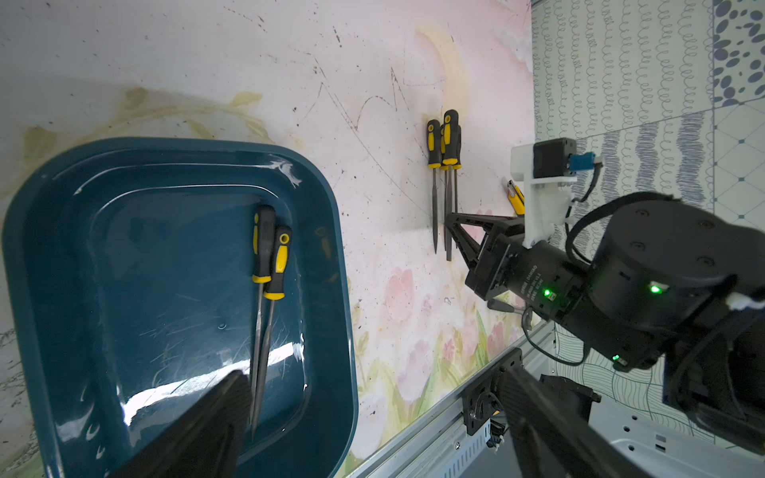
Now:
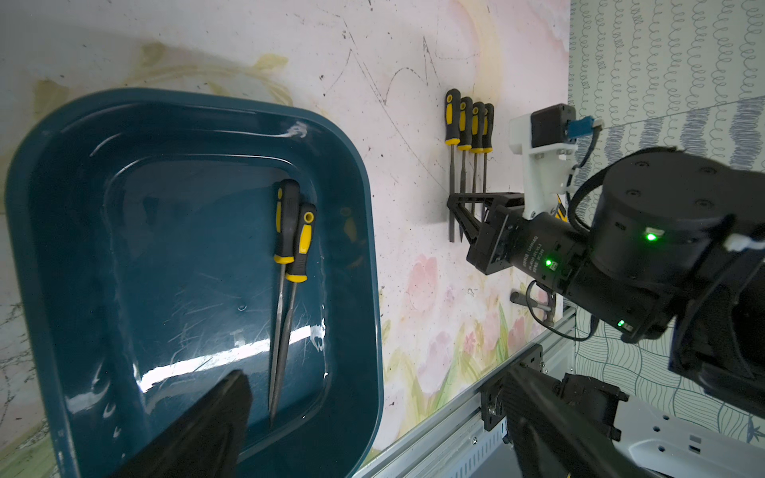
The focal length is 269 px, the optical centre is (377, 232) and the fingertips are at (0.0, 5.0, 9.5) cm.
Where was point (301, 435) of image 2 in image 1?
[281, 447]
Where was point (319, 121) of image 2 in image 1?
[294, 157]
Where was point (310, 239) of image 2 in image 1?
[287, 258]
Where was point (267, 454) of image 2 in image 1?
[249, 465]
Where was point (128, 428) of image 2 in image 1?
[111, 447]
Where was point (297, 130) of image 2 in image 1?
[272, 164]
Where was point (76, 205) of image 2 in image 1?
[64, 239]
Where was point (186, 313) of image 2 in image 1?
[168, 334]
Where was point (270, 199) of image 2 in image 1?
[247, 223]
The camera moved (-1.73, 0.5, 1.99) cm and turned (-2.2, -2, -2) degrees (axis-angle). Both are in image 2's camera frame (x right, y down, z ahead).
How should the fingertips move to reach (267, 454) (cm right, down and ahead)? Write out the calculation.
Match in image 1: (249, 465)
Lens distortion: small
With the camera's turn undone = (249, 465) rotated by (2.2, 2, 2) degrees = (257, 440)
Parallax in y = 440 - 454 = -14 px
Pixels from centre = 440 - 232 = 208 px
Depth = (focal length · move down - pixels from centre · move ahead) / parallax = (269 · 0.5 - 208 · 1.99) / (-14) = (134.5 - 413.92) / (-14) = -279.42 / (-14) = 20.0 cm
Right of the camera ≈ -8.2 cm
Down from the camera ≈ 15.5 cm
From the fingertips = (right, down, depth) - fingertips = (-8.2, 15.5, 20.0) - (0.0, 5.0, 9.5) = (-8.2, 10.5, 10.5) cm
Between the fingers? no
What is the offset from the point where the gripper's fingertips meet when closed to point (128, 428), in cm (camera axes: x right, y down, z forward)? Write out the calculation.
Match in image 1: (111, 447)
Lens distortion: small, but non-square pixels can throw off triangulation
Estimated depth ≈ 16.4 cm
Right of the camera ≈ -15.2 cm
Down from the camera ≈ 11.2 cm
From the fingertips = (right, down, depth) - fingertips = (-15.2, 11.2, 16.4) - (0.0, 5.0, 9.5) = (-15.2, 6.2, 6.9) cm
Between the fingers? no
